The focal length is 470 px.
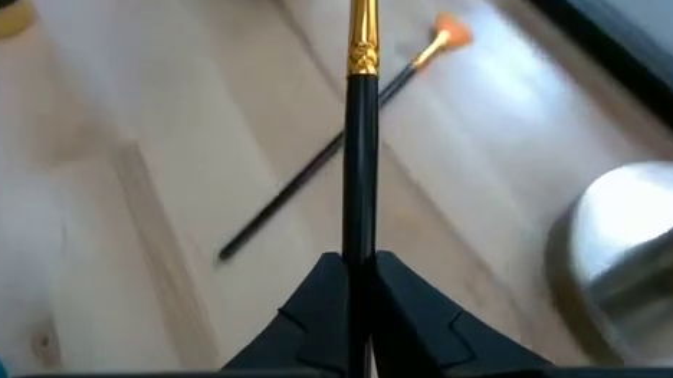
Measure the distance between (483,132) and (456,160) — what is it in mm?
23

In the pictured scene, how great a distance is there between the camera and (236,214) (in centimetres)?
17.5

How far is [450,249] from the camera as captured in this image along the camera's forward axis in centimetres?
17.8

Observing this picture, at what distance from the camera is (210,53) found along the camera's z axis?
22.1 cm

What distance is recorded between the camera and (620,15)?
9.82 inches

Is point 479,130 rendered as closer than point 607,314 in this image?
No

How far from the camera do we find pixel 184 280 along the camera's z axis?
0.519ft

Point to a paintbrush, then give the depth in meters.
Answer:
[360,101], 0.105 meters

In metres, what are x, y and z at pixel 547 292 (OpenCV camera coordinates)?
(0.077, 0.038, 0.173)

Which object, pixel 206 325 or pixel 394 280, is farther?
pixel 206 325

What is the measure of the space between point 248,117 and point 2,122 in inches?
3.91

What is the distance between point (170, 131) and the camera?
193 millimetres

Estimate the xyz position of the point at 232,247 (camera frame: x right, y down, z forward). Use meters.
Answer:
(-0.037, 0.021, 0.166)

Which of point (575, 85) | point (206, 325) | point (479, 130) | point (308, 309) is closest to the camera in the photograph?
point (308, 309)

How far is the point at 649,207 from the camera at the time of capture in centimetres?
17.7

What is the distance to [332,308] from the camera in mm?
76

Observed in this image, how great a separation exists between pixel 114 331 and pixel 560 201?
17.7cm

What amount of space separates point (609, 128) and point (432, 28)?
10.1cm
